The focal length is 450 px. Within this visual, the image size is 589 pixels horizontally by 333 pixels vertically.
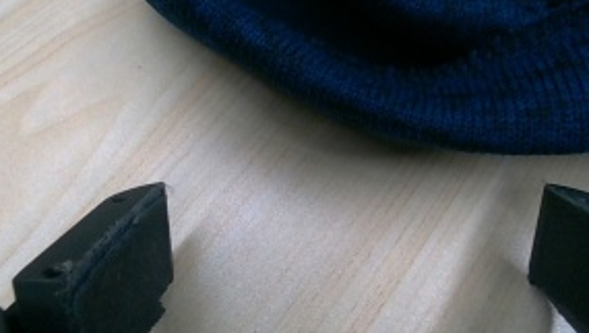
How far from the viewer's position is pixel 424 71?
0.335 feet

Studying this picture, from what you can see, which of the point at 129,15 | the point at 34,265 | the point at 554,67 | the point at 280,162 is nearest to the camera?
the point at 34,265

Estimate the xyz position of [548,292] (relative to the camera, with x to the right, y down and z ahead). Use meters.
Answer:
(0.055, 0.027, 0.094)

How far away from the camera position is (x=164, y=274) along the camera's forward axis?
0.094 m

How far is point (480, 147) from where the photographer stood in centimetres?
9.4

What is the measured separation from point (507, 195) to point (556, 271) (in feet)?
0.123

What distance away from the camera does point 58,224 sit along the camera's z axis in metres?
0.115

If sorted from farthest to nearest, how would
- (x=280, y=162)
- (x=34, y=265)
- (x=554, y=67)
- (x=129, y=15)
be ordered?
(x=129, y=15)
(x=280, y=162)
(x=554, y=67)
(x=34, y=265)

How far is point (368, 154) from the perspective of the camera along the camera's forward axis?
12.4 cm

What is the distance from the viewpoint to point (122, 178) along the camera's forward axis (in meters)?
0.121

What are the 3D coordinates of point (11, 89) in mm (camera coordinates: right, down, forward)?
(-83, -22, 135)

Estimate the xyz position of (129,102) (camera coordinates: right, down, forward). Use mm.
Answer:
(-48, -18, 132)

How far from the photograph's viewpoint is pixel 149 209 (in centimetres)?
8.3

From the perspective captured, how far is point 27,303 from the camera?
6.2 cm

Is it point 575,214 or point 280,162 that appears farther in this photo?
point 280,162

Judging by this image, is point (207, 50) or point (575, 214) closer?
point (575, 214)

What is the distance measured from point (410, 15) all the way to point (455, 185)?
0.153 feet

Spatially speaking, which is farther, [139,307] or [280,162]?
[280,162]

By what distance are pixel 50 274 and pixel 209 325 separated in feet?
0.154

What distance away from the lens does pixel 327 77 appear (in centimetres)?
9.7

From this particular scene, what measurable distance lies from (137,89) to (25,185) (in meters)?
0.039

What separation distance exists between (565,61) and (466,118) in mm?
34
